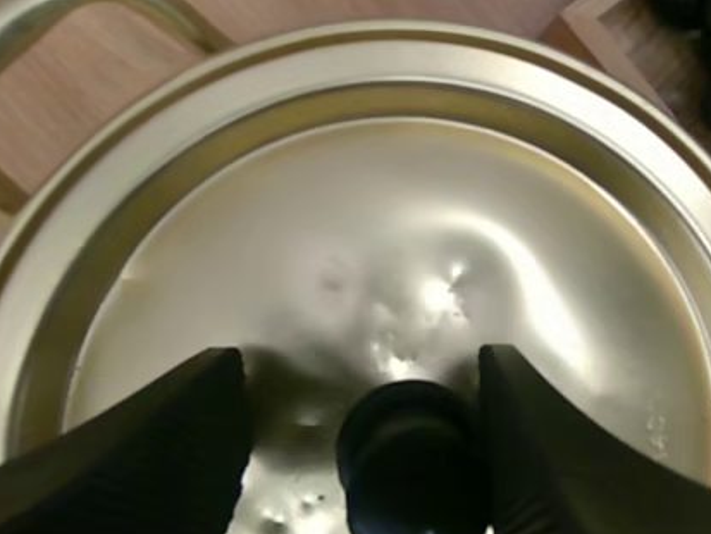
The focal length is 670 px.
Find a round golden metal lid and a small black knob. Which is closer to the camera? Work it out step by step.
Round golden metal lid: at (393, 221), depth ≈ 13.2 cm
Small black knob: at (412, 479), depth ≈ 10.5 cm
Compare the depths: 10.5 < 13.2
Closer: small black knob
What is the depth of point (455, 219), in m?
0.134
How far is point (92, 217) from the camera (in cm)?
12.1
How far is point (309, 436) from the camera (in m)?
0.126
